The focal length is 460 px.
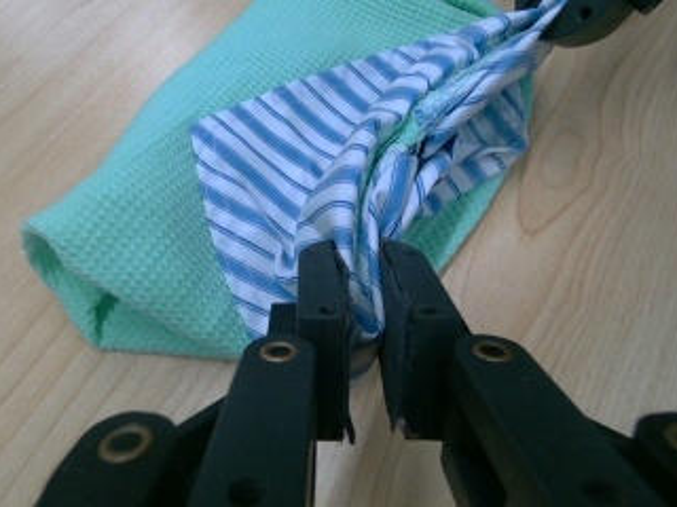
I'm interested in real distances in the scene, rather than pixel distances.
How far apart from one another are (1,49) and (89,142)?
8.5cm

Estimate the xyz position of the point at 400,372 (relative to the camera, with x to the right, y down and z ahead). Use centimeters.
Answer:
(1.0, 2.0, 7.7)

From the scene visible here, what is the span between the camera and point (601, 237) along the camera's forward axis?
0.481 ft

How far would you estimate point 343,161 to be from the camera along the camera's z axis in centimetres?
11.3

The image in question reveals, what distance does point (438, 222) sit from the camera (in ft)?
0.487

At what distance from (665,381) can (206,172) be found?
0.468 ft

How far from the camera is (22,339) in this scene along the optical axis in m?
0.144

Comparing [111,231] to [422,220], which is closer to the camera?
[111,231]

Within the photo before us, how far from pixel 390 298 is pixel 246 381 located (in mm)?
34

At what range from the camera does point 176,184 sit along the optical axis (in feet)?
0.456

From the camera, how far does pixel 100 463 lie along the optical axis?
51 millimetres

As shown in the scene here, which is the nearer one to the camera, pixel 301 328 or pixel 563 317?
pixel 301 328

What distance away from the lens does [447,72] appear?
0.132 m

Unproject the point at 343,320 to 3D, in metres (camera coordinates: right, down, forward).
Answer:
(0.001, 0.011, 0.076)

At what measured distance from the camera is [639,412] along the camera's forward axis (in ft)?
0.412

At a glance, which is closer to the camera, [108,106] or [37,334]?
[37,334]

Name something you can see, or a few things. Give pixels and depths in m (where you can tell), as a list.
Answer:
- striped fabric [326, 148]
- green cloth [147, 222]: 0.131 m

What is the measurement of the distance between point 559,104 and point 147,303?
0.154 metres
